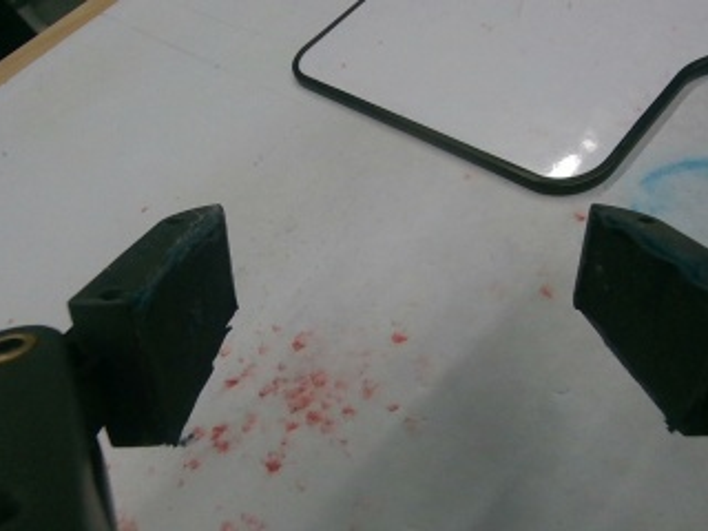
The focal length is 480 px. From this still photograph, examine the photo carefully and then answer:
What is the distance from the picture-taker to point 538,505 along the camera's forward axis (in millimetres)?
112

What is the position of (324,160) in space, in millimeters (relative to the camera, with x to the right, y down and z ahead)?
(-12, -43, 198)

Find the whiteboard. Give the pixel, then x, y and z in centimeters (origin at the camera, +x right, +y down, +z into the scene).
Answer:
[532,76], at (7.0, -7.4, 18.3)

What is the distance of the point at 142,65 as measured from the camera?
0.949 ft

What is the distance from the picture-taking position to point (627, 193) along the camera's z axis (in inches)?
5.83

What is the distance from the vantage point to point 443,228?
0.162m

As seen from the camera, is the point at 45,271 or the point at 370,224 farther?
the point at 45,271

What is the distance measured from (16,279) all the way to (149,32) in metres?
0.183

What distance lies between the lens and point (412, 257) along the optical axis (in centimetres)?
16.0

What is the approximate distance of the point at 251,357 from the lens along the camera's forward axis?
15.9 cm

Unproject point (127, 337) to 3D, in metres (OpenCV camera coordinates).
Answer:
(-0.034, 0.011, 0.073)

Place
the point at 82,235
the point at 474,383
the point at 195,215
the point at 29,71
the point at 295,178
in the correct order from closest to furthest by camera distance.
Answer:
the point at 195,215 → the point at 474,383 → the point at 295,178 → the point at 82,235 → the point at 29,71

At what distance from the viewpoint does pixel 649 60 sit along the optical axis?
16.9 centimetres

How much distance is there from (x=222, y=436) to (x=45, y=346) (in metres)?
0.086

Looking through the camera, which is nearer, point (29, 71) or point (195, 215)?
point (195, 215)

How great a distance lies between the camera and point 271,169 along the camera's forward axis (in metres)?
0.205

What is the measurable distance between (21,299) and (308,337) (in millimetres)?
135

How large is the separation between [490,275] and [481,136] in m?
0.058
